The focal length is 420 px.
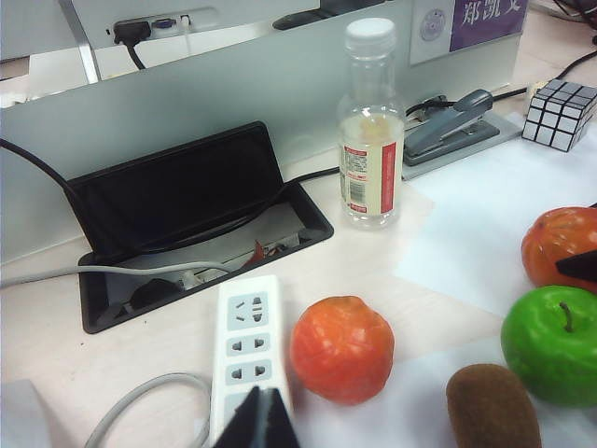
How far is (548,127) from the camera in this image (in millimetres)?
513

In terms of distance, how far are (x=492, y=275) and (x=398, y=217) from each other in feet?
0.370

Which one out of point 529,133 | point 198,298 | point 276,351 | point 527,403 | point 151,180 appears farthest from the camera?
point 529,133

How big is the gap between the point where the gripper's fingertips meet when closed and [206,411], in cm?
26.9

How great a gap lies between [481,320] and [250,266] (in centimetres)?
22.3

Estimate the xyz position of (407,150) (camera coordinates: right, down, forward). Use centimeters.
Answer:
(12.2, -9.0, 51.4)

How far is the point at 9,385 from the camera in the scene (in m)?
0.351

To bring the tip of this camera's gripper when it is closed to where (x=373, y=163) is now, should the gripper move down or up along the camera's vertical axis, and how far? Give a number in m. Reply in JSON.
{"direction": "up", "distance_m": 0.095}

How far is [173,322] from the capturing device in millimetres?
395

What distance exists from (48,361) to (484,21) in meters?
0.616

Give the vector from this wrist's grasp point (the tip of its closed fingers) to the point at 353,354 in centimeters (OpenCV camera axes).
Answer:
(4.0, 4.7, 18.5)

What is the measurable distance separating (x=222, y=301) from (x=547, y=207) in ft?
1.139

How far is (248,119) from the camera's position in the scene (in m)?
0.494

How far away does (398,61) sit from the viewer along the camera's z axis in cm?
52.7

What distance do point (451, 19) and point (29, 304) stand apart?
0.570 metres

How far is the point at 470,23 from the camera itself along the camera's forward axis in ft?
1.751

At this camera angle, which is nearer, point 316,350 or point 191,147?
point 316,350

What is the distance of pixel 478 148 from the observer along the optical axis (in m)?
0.532

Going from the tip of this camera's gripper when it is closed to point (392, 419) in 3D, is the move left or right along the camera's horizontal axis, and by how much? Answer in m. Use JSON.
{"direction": "right", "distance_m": 0.072}

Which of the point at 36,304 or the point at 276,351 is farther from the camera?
the point at 36,304

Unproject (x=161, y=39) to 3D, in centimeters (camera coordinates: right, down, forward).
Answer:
(-18.6, -23.8, 54.7)

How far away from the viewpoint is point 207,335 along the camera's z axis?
38.1cm

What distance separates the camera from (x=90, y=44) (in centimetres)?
53.4

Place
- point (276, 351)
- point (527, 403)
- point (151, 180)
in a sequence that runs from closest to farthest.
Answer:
point (527, 403), point (276, 351), point (151, 180)

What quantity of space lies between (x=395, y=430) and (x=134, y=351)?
9.09 inches

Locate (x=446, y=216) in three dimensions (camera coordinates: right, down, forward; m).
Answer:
(0.151, -0.010, 0.458)

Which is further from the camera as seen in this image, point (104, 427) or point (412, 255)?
point (412, 255)
